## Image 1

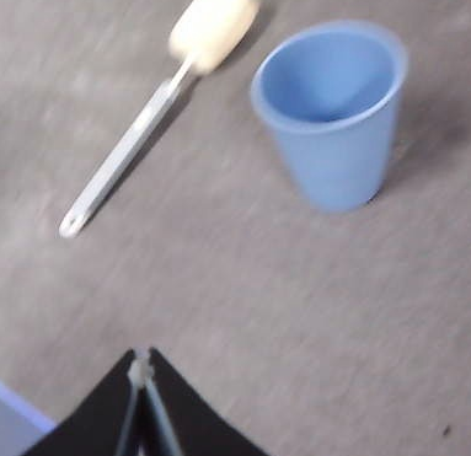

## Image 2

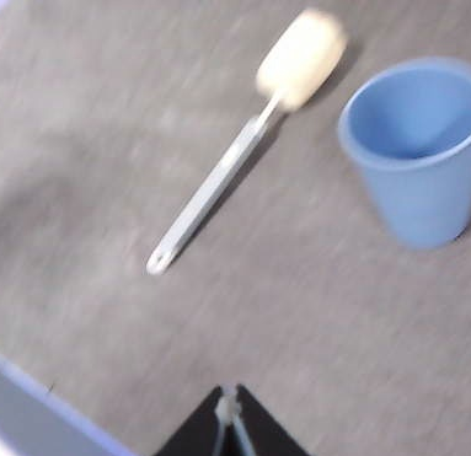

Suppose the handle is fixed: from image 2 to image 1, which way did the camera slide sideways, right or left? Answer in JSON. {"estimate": "right"}
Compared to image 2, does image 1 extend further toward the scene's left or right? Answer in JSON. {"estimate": "right"}
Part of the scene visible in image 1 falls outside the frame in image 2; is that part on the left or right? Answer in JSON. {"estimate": "right"}
